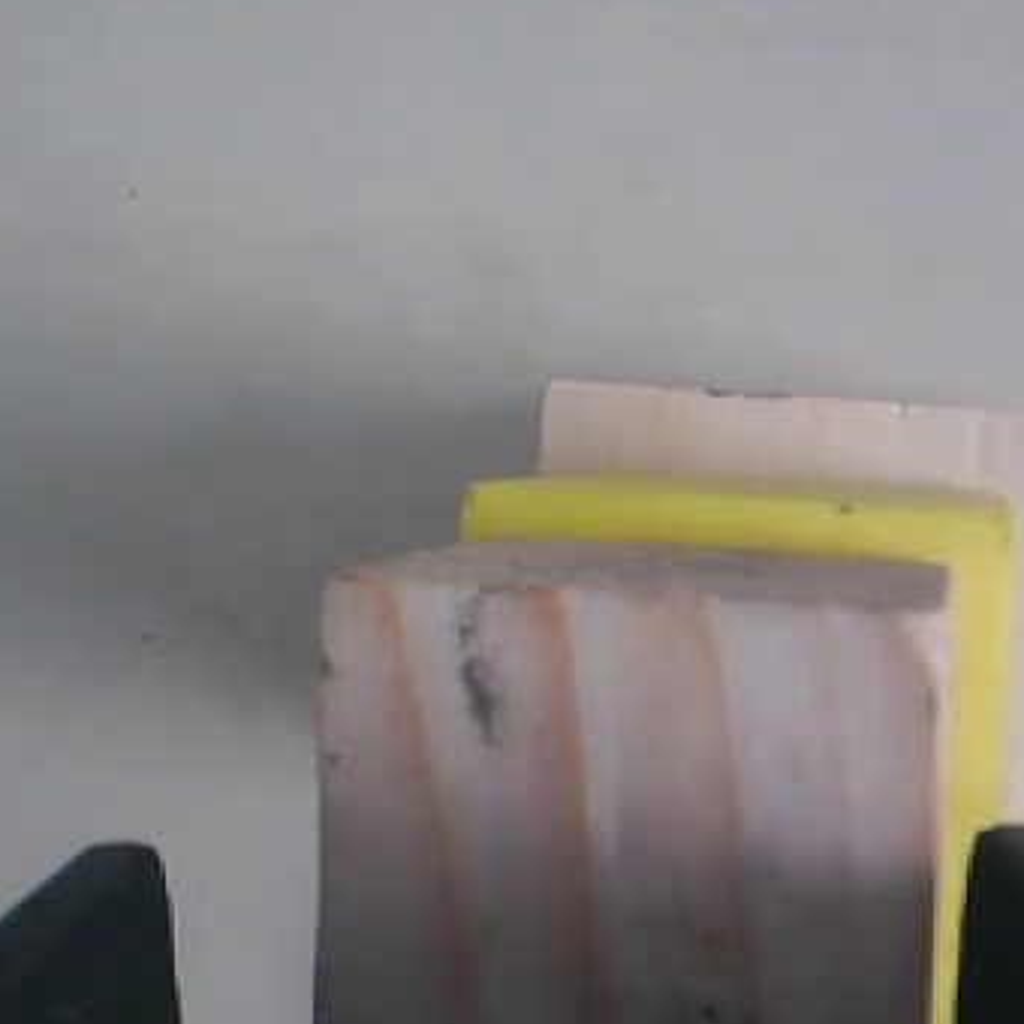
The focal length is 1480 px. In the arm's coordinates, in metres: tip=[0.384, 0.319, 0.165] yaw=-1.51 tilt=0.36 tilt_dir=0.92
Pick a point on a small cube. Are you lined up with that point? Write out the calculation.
Small cube: pixel (633, 772)
Where the gripper would land: (567, 949)
Gap right in the image ≈ 0.006 m
Gap up in the image ≈ 0.015 m
Image right, in the arm's axes = (cos(yaw), sin(yaw)) = (cos(-1.51), sin(-1.51)) = (0.061, -0.998)
Image up, in the arm's axes = (-sin(yaw), cos(yaw)) = (0.998, 0.061)
Move = gap right * image right + gap up * image up = 0.006 * (0.061, -0.998) + 0.015 * (0.998, 0.061) = (0.015, -0.005) m
Goal = tip + move = (0.384, 0.319) + (0.015, -0.005) = (0.399, 0.314) m
Length of the move = sqrt(0.015^2 + (-0.005)^2) = 0.016 m
Lined up (within 0.02 m)? 0.016 < 0.02, so yes
